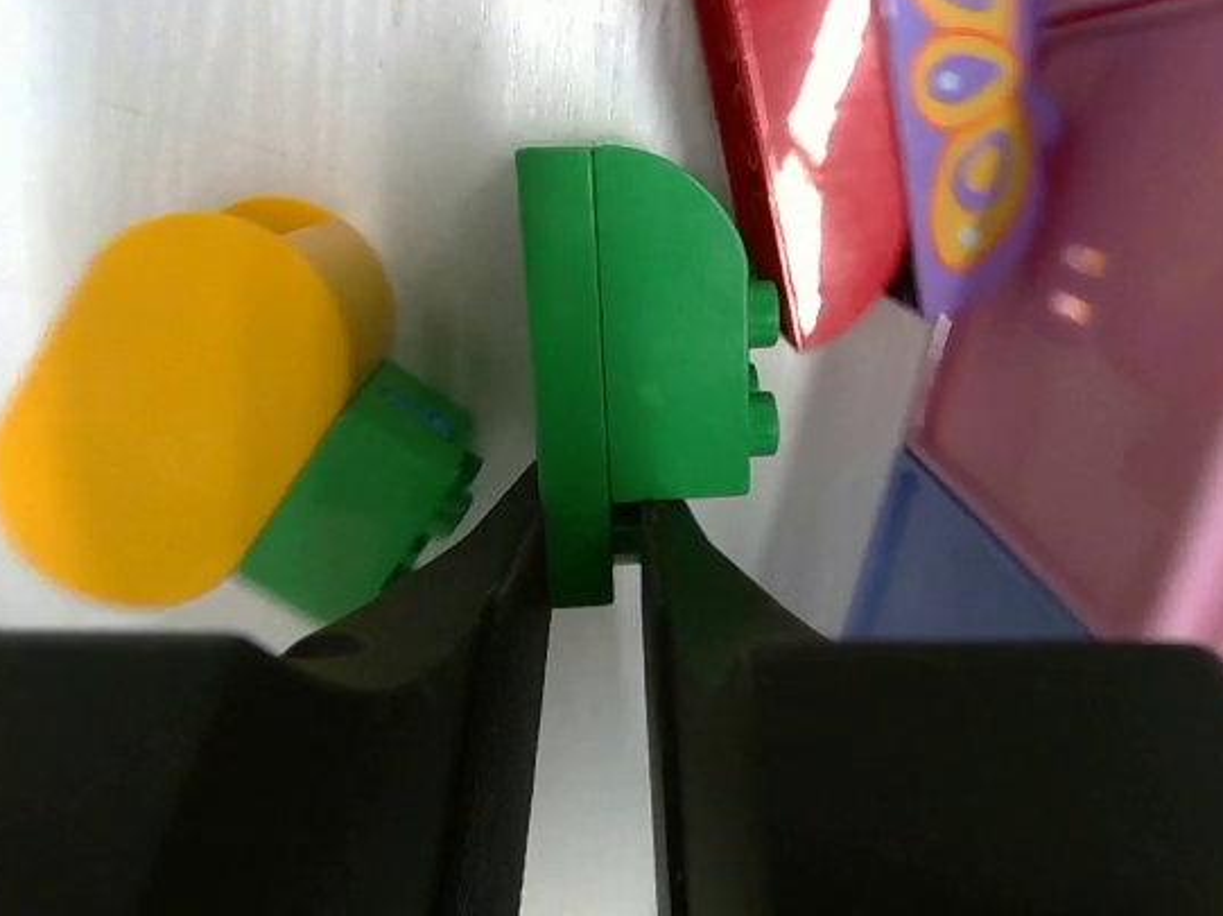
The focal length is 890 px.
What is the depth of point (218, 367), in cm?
12.2
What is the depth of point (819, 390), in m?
0.161
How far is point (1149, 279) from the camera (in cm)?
10.2
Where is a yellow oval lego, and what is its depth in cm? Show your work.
Pixel: (215, 338)
Endpoints: (52, 575), (307, 207)
Apparent size = sqrt((307 - 52)^2 + (575 - 207)^2) = 448 px
True size: about 6.6 cm
Distance from the camera = focal length * true size / apparent size = 890 * 6.6 / 448 = 13.1 cm
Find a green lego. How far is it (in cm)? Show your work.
Pixel: (380, 487)
Endpoints: (302, 609), (447, 398)
Apparent size = sqrt((447 - 302)^2 + (609 - 398)^2) = 256 px
True size: about 4.0 cm
Distance from the camera = focal length * true size / apparent size = 890 * 4.0 / 256 = 13.9 cm
